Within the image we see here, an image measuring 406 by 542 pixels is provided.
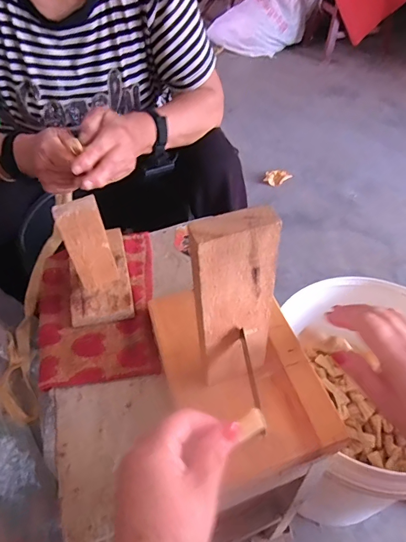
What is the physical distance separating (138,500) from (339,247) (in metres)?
0.990

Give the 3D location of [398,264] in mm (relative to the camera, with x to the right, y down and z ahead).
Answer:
(513, -17, 1064)

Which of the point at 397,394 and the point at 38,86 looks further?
the point at 38,86

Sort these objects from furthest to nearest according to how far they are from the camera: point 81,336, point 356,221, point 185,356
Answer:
point 356,221 → point 81,336 → point 185,356

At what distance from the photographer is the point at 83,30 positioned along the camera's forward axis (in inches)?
24.54

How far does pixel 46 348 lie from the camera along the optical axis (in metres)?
0.452

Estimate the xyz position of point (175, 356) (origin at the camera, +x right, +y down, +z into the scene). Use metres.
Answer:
(-0.028, 0.087, 0.415)

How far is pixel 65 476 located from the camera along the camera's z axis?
14.23 inches

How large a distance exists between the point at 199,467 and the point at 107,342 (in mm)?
210

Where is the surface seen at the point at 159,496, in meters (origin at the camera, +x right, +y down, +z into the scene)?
(-0.027, 0.141, 0.256)

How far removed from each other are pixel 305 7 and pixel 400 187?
1.132 meters

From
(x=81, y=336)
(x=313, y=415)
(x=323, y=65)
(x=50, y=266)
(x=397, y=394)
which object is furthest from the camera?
(x=323, y=65)

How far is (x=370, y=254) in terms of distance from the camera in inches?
43.27

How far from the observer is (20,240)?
689 millimetres

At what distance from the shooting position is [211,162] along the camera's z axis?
2.272 ft

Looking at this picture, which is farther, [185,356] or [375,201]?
[375,201]

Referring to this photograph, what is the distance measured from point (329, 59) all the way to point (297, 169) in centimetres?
86.7

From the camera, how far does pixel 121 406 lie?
0.405 meters

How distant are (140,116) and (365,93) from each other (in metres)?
1.493

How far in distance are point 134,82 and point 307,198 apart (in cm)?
74.3

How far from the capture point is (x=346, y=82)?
1785 millimetres

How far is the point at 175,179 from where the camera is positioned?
795 millimetres

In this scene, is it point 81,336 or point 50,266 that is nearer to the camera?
point 81,336
